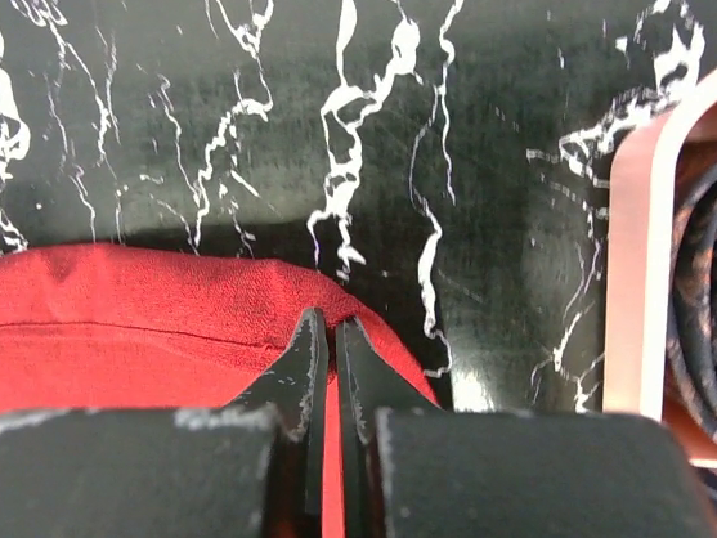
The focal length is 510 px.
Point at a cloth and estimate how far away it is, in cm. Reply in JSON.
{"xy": [707, 313], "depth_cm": 14.0}
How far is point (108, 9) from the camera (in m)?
0.248
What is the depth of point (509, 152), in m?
0.213
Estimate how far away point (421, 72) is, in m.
0.216
